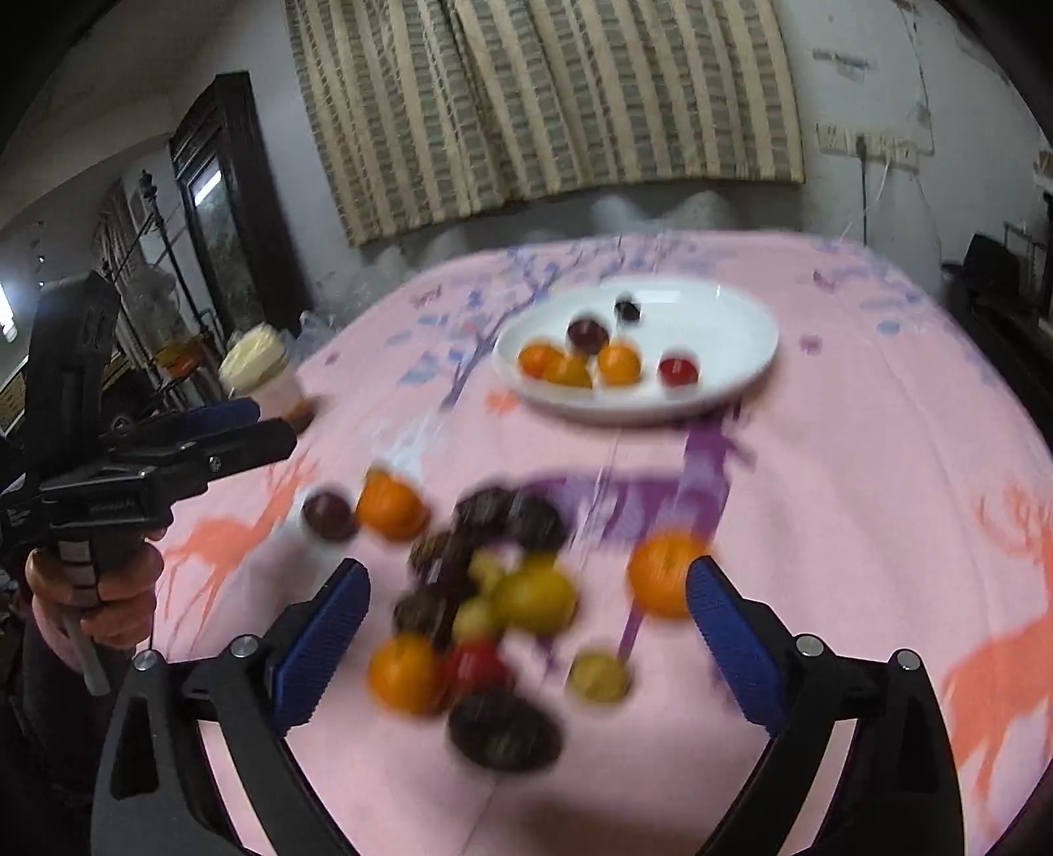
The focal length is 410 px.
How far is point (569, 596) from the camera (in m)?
0.174
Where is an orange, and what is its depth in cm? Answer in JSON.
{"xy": [659, 563], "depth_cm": 16.6}
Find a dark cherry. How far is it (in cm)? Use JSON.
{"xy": [586, 334], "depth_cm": 34.1}
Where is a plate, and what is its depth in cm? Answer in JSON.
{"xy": [707, 319], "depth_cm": 36.0}
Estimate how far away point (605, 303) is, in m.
0.425
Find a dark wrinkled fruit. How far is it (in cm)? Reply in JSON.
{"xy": [535, 527], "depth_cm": 21.2}
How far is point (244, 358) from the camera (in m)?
0.346
